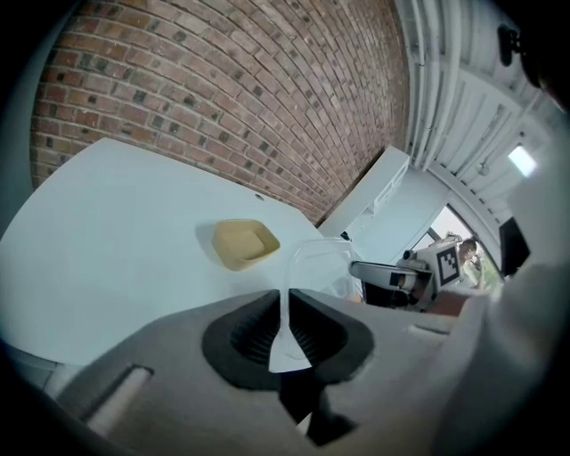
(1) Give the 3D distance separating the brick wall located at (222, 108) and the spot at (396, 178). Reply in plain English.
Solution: approx 162.0 cm
